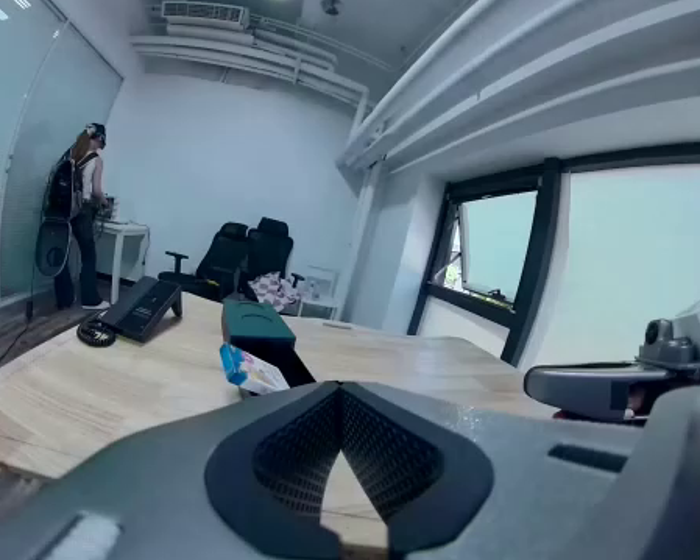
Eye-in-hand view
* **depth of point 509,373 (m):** 0.8
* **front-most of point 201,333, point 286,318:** point 201,333
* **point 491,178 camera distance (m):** 1.5
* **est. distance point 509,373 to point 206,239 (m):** 2.9
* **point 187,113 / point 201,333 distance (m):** 3.0
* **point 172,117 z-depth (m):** 2.0
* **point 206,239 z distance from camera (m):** 2.4
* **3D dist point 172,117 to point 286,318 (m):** 3.0
